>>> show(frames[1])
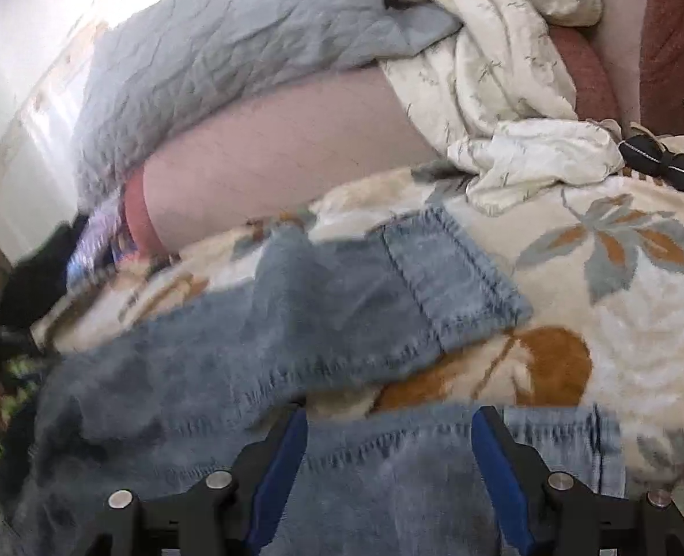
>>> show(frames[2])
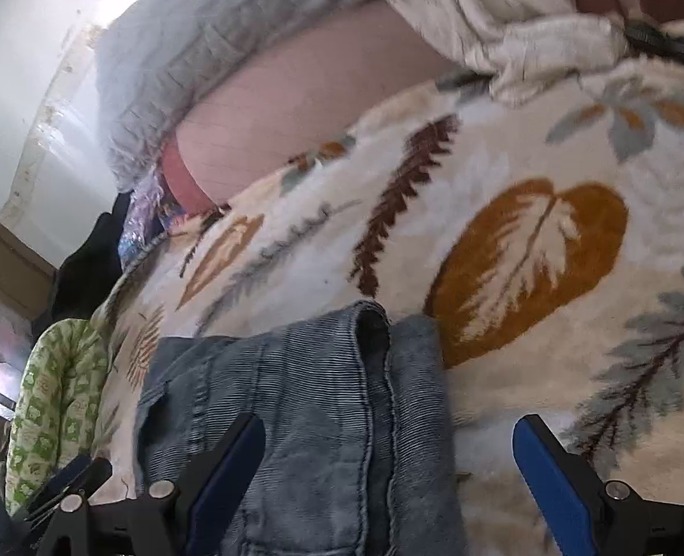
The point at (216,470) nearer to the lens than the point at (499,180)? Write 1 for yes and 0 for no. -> 1
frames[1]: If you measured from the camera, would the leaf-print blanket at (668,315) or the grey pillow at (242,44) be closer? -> leaf-print blanket
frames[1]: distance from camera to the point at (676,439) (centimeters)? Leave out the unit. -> 10.1
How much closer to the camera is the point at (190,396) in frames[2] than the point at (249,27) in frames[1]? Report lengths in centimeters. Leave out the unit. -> 15.3
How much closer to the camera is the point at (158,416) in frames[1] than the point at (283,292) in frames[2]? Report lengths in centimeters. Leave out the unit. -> 8.3
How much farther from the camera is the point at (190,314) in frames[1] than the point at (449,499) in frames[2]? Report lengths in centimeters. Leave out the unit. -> 24.3
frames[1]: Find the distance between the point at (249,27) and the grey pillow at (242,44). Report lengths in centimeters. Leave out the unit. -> 2.4
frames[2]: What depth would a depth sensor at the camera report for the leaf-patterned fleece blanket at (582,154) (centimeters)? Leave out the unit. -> 20.9
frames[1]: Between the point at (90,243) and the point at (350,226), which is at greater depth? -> point at (90,243)
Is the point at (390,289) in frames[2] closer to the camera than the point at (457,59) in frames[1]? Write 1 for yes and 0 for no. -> 1
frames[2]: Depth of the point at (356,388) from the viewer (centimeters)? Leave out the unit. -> 17.1
